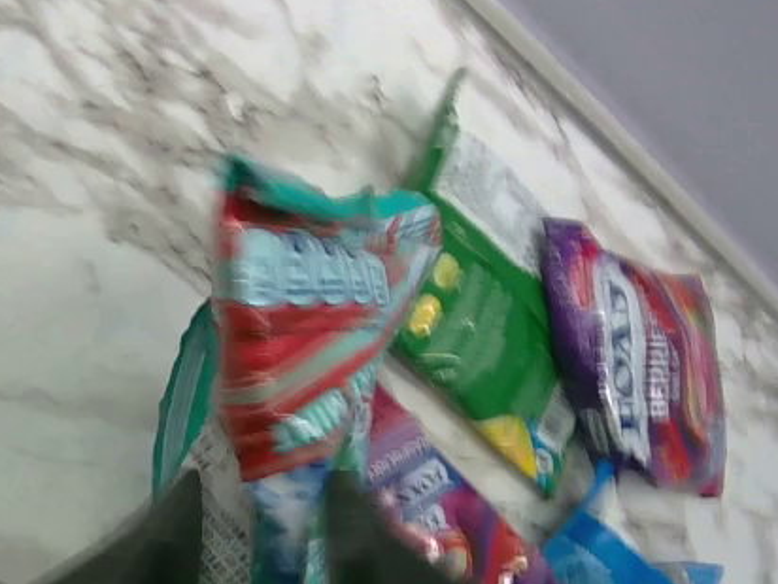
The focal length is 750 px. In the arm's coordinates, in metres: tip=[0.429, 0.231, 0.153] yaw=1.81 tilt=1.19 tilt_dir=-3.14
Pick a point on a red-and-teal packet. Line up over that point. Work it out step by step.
Red-and-teal packet: at (304, 341)
Spot straight below the gripper: (264, 482)
Offset right in the image ≈ -0.011 m, ignoring height (the point only appears right of the landing spot because of the viewpoint)
Offset up in the image ≈ 0.019 m
Image right, in the arm's axes = (cos(yaw), sin(yaw)) = (cos(1.81), sin(1.81)) = (-0.237, 0.972)
Image up, in the arm's axes = (-sin(yaw), cos(yaw)) = (-0.972, -0.237)
Move = offset right × image right + offset up × image up = -0.011 × (-0.237, 0.972) + 0.019 × (-0.972, -0.237) = (-0.016, -0.015) m
New position = tip + move = (0.429, 0.231) + (-0.016, -0.015) = (0.413, 0.216) m
Length of the move = √((-0.016)² + (-0.015)²) = 0.022 m
Already lined up (within 0.02 m)? 0.022 ≥ 0.02, so no
